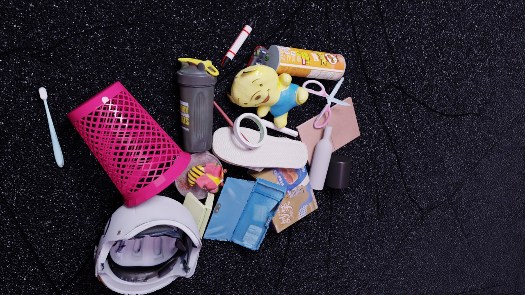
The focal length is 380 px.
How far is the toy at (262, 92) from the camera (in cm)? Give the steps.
Edges: (239, 71), (301, 104)
Physical size parallel to the image plane ≈ 18.3 cm
Apparent size = √((301 − 239)² + (104 − 71)²) = 70 px
Depth = focal length × physical size ÷ apparent size = 380 × 18.3 ÷ 70 = 99.3 cm
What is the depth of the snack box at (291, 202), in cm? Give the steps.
Edges: (250, 170), (279, 232)
Physical size parallel to the image plane ≈ 20.5 cm
Apparent size = √((279 − 250)² + (232 − 170)²) = 68 px
Depth = focal length × physical size ÷ apparent size = 380 × 20.5 ÷ 68 = 114.6 cm
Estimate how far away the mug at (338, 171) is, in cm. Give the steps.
Edges: (342, 155), (336, 188)
Physical size parallel to the image plane ≈ 10.9 cm
Apparent size = √((342 − 336)² + (188 − 155)²) = 34 px
Depth = focal length × physical size ÷ apparent size = 380 × 10.9 ÷ 34 = 121.8 cm
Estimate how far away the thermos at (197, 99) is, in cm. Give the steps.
Edges: (199, 60), (189, 152)
Physical size parallel to the image plane ≈ 22.6 cm
Apparent size = √((199 − 189)² + (152 − 60)²) = 93 px
Depth = focal length × physical size ÷ apparent size = 380 × 22.6 ÷ 93 = 92.3 cm
